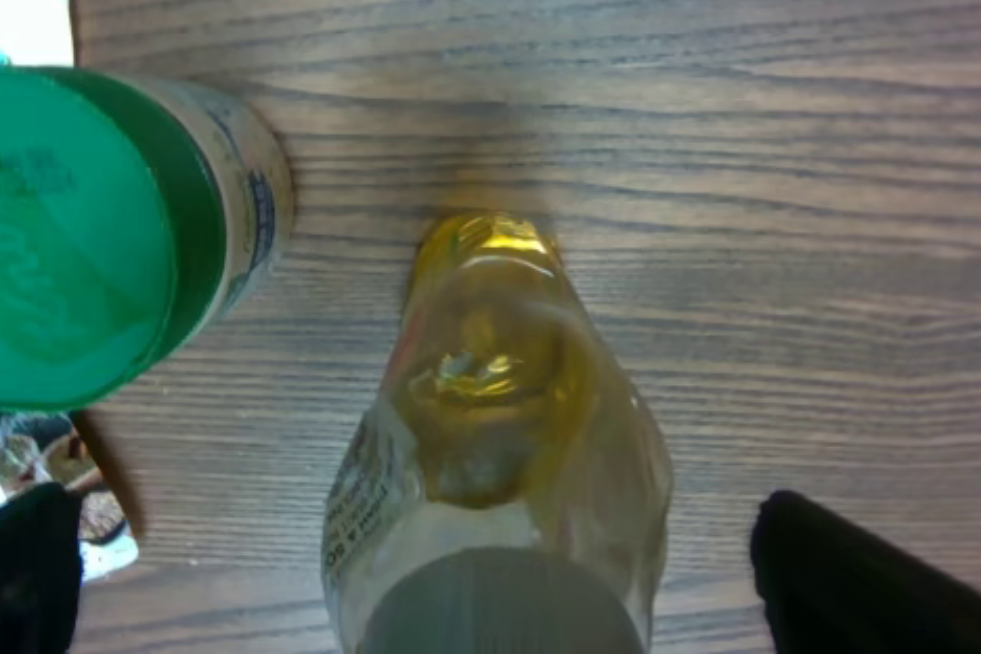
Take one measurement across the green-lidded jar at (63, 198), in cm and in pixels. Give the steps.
True size ≈ 6.4 cm
Edges: (63, 70), (63, 409)
Apparent size = 409 - 70 = 339 px
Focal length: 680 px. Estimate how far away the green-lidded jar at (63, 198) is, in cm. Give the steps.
Distance = focal length * true size / apparent size = 680 * 6.4 / 339 = 12.8 cm
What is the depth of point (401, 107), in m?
0.20
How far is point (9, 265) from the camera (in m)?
0.12
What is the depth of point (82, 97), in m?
0.12
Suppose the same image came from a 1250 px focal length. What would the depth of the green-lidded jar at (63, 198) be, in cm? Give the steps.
Distance = focal length * true size / apparent size = 1250 * 6.4 / 339 = 23.6 cm
